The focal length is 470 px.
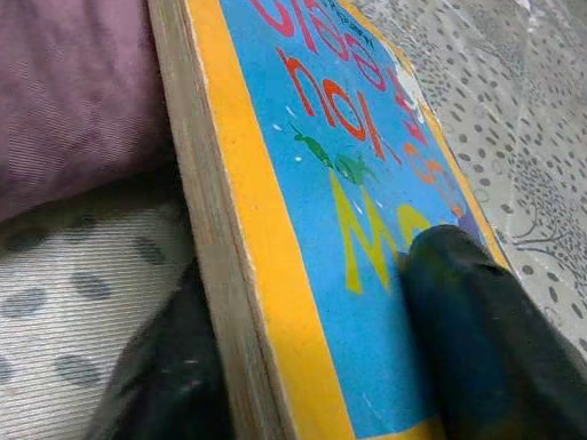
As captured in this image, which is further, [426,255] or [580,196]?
[580,196]

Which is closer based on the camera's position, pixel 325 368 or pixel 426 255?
pixel 325 368

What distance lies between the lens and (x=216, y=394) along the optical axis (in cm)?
6.3

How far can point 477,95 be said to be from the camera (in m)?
0.242

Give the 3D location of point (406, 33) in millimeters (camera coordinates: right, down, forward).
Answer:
(58, -96, 239)

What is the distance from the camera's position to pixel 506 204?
20.0 cm

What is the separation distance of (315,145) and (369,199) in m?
0.018

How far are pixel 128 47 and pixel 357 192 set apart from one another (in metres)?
0.054

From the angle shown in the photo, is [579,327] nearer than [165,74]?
No

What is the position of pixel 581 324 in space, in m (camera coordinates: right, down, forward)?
(0.114, 0.041, 0.179)

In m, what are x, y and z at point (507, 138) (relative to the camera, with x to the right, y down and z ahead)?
(0.108, -0.041, 0.233)

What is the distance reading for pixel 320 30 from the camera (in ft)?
0.476

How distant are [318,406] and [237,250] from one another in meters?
0.024

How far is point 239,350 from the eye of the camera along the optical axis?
6.5 cm

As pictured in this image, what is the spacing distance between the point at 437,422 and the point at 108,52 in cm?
8.3

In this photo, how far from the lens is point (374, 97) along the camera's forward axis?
0.501ft

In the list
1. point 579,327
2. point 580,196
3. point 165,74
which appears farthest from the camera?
point 580,196

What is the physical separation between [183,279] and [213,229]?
15mm

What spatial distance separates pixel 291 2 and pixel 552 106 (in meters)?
0.231

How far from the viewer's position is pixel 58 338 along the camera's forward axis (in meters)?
0.081

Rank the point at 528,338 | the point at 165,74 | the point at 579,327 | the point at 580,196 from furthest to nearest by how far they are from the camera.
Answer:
the point at 580,196, the point at 579,327, the point at 165,74, the point at 528,338

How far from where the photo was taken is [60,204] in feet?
0.296

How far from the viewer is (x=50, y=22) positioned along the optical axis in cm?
7.5
